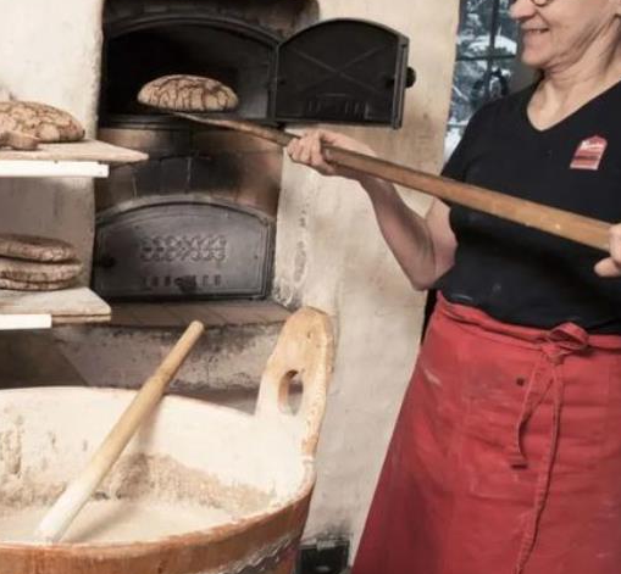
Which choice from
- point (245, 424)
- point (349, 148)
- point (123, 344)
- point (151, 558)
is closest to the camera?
point (151, 558)

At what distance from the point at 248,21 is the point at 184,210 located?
47 centimetres

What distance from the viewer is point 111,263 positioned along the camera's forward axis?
252cm

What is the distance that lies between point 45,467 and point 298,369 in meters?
0.37

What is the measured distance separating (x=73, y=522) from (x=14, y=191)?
1012mm

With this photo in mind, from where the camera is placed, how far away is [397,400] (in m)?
2.63

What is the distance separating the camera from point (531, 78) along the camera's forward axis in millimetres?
3852

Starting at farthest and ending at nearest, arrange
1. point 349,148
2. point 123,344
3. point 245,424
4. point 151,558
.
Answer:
1. point 123,344
2. point 349,148
3. point 245,424
4. point 151,558

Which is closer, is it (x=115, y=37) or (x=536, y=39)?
(x=536, y=39)

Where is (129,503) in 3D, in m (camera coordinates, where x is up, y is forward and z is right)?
(-0.30, 1.46, -0.25)

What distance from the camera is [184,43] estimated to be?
2.58 meters

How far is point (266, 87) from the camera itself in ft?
8.49

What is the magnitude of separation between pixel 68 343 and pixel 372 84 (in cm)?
85

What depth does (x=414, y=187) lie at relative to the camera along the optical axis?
4.79 feet

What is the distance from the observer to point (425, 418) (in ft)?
5.53

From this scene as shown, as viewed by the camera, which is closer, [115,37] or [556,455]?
[556,455]

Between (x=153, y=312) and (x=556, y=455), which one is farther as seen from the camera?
(x=153, y=312)

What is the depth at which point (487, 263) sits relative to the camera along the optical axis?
1.58 m

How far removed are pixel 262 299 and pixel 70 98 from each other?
731 mm

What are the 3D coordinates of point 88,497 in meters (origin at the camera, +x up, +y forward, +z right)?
(-0.25, 1.26, -0.27)

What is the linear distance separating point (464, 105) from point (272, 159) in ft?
7.13

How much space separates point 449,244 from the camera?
1803 mm

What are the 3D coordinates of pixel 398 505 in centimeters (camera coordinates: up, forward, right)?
(-36, 174, 15)
